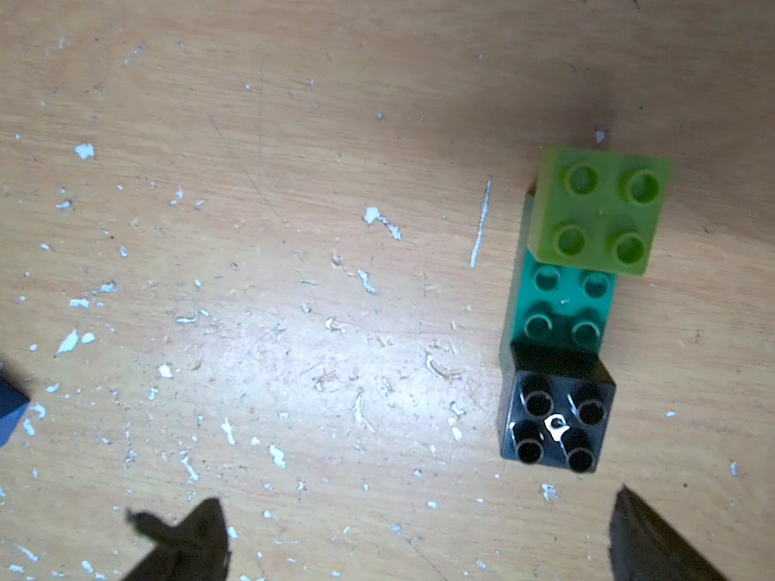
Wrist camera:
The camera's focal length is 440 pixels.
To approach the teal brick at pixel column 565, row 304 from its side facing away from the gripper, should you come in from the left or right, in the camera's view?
Right

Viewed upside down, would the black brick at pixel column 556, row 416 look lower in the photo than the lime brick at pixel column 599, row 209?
No

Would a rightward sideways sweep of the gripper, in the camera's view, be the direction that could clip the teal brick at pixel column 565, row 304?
Yes

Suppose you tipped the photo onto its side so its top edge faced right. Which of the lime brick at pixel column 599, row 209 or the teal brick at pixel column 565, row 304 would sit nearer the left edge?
The teal brick

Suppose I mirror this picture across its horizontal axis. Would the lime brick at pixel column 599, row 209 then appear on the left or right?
Right

